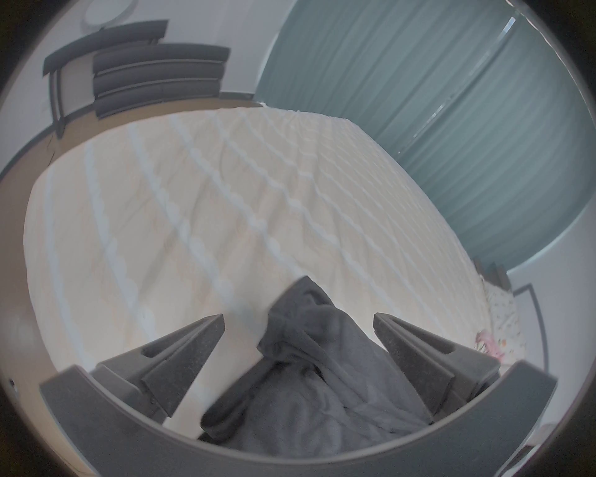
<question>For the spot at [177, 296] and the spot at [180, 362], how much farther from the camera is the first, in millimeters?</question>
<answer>69 mm</answer>
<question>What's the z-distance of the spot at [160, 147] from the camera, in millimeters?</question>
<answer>172 mm</answer>
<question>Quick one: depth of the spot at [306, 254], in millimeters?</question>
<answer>204 mm</answer>
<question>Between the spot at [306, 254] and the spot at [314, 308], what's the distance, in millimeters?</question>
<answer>70 mm</answer>
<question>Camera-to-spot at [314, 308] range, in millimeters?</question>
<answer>156 mm</answer>
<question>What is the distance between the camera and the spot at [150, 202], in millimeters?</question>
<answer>142 mm</answer>
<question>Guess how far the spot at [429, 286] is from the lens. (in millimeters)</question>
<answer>315 mm</answer>
